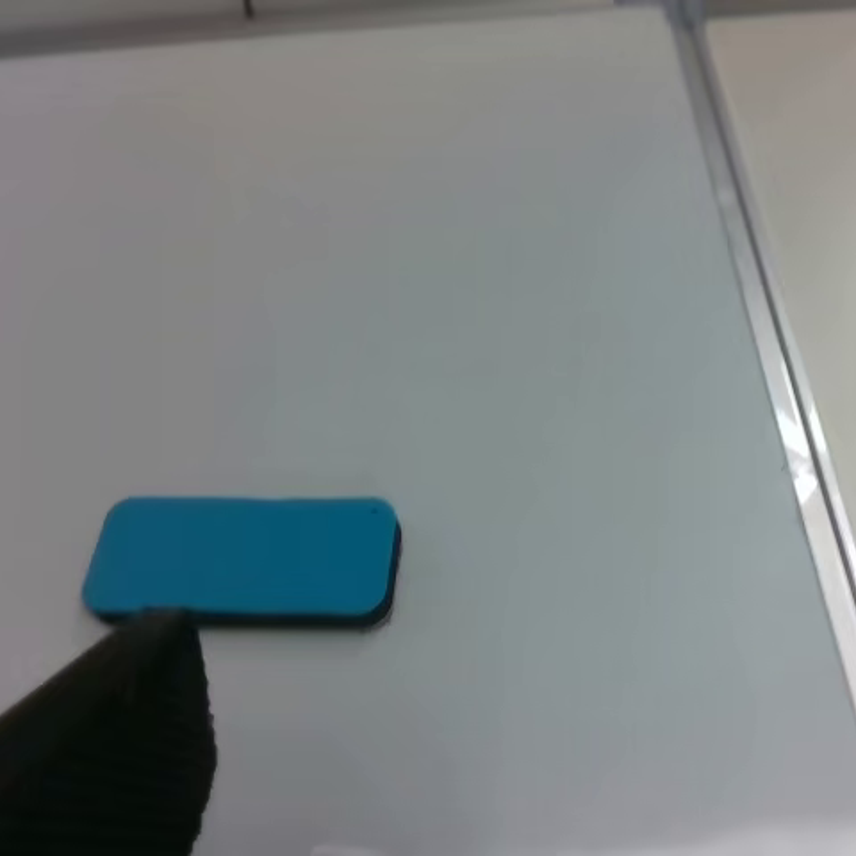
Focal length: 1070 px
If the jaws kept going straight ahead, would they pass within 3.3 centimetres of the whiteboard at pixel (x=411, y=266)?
no
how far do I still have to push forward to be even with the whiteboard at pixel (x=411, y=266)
14.9 inches
